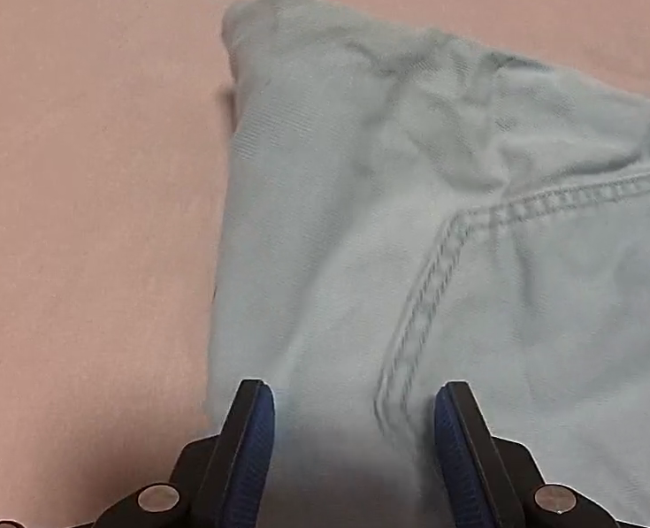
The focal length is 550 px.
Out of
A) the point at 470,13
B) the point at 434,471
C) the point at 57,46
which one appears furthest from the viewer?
the point at 470,13

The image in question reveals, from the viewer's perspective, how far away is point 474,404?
0.340 ft

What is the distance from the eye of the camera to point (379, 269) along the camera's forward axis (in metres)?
0.14

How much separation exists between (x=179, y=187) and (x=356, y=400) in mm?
87

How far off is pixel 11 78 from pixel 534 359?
21.4 cm

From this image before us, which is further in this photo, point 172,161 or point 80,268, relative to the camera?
point 172,161

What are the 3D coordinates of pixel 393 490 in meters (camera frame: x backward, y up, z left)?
(-0.115, -0.051, -0.015)

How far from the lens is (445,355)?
0.13 metres

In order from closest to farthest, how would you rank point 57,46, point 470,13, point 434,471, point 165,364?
point 434,471 < point 165,364 < point 57,46 < point 470,13

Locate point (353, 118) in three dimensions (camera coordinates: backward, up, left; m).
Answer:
(-0.148, 0.040, -0.008)

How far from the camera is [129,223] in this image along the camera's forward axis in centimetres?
15.7

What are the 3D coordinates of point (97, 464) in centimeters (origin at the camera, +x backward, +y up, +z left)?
(-12.1, -5.0, 5.7)

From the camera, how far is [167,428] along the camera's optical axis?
0.423 ft

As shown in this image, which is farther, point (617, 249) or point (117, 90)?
point (117, 90)

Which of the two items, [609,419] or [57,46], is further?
[57,46]

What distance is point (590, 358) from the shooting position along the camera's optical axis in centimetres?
13.7

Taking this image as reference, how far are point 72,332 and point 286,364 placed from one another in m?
0.06

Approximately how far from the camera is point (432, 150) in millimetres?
150

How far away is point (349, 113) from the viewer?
5.85 inches

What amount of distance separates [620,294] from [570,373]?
0.03m

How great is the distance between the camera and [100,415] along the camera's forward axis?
0.13 m

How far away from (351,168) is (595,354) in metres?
0.09
